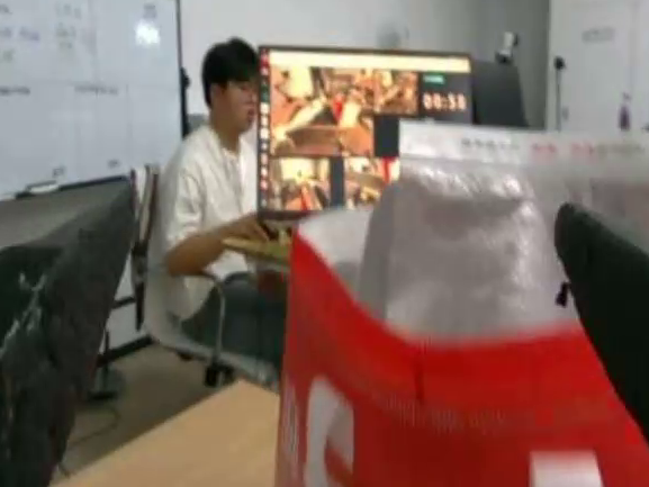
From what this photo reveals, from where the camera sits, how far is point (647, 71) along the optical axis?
4.902 m

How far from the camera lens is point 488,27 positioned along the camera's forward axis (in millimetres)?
6283

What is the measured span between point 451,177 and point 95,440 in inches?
97.08

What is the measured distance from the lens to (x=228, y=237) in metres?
1.804

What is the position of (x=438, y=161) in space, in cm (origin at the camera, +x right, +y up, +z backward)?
(9.4, 5.2, -46.1)

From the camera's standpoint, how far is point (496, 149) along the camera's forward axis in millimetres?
446

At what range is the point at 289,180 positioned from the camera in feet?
4.942

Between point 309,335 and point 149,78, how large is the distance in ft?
10.430

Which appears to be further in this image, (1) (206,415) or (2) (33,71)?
(2) (33,71)

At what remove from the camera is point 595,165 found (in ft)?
1.433

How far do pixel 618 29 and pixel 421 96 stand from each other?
430.4cm

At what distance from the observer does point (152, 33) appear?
3.133m

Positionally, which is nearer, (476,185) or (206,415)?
(476,185)

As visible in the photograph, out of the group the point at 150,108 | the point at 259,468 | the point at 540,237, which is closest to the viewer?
the point at 540,237

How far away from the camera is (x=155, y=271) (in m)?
2.036

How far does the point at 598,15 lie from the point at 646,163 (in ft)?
17.958

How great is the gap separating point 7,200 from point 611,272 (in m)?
2.940

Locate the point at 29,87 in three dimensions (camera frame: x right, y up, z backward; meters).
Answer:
(-1.462, 0.582, -2.617)

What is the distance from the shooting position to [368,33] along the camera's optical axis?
4.791m

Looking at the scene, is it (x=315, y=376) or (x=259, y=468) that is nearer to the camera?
(x=315, y=376)

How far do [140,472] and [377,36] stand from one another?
4.575 m

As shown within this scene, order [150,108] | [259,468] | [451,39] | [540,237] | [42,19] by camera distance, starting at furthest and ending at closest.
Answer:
[451,39] > [150,108] > [42,19] > [259,468] > [540,237]

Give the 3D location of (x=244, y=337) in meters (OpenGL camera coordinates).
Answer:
(-0.279, -0.244, -1.893)
